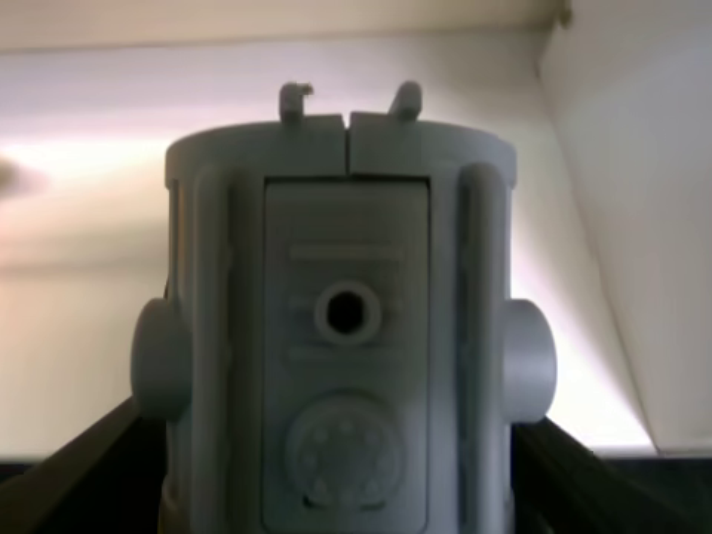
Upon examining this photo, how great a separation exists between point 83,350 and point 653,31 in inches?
8.45

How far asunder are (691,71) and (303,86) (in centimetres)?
14.0

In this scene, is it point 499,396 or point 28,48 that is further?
point 28,48

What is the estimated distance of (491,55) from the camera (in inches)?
9.17

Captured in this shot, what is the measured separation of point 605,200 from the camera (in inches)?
7.45

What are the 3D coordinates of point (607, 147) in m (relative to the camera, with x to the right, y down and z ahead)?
(0.091, -0.044, 0.187)

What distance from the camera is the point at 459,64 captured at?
229mm

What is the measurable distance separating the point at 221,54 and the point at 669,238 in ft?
0.65

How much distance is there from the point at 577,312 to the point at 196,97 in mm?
180

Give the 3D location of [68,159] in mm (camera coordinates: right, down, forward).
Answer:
(-124, -46, 193)

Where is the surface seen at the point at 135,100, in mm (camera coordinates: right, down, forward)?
(-101, -77, 210)

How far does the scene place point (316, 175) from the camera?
6.0cm

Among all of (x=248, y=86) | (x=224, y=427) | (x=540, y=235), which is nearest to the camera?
(x=224, y=427)

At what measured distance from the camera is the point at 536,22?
0.24m

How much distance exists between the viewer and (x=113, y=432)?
0.208 ft

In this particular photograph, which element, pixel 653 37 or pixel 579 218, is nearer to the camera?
pixel 653 37

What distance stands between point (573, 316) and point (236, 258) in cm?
14.9

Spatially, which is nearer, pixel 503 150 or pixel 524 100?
pixel 503 150

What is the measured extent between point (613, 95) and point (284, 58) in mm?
138

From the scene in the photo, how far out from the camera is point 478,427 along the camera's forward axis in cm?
5.9

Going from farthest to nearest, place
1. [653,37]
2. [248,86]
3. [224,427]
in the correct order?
[248,86] > [653,37] > [224,427]

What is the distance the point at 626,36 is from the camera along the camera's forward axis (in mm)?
176

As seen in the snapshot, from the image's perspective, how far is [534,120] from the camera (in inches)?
8.51
